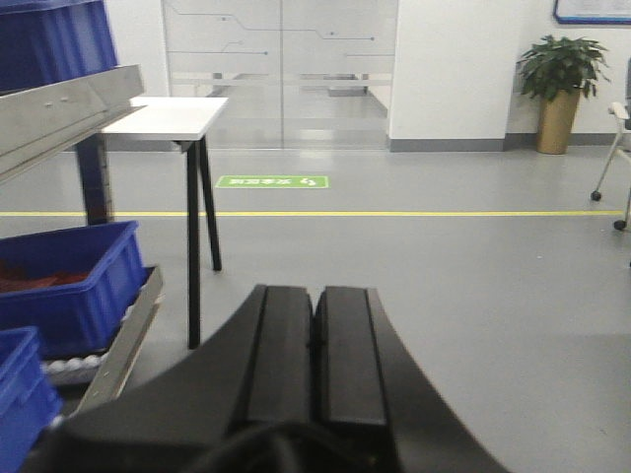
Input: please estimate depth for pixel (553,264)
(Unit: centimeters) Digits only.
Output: 227.2
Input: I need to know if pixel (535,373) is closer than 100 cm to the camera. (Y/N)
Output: N
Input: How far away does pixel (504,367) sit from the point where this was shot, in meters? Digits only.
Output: 1.575
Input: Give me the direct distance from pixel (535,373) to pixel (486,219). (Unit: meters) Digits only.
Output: 1.418
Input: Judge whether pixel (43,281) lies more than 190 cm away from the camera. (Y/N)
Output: N
